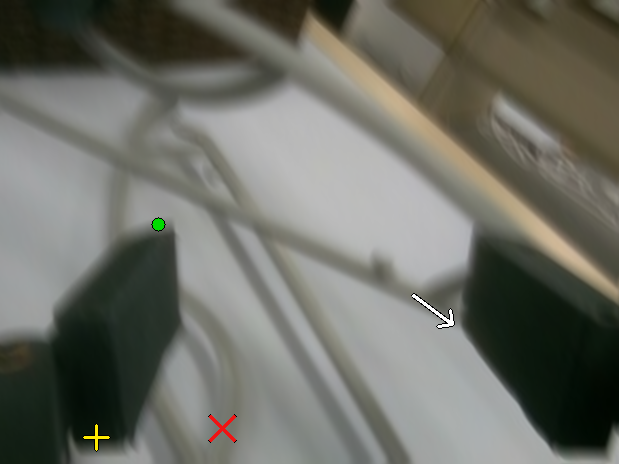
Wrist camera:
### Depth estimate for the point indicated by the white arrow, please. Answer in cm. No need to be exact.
32 centimetres

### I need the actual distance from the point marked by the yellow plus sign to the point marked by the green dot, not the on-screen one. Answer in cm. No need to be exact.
24 centimetres

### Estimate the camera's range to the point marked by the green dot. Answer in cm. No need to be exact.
29 centimetres

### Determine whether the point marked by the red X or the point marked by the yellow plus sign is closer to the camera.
the point marked by the yellow plus sign

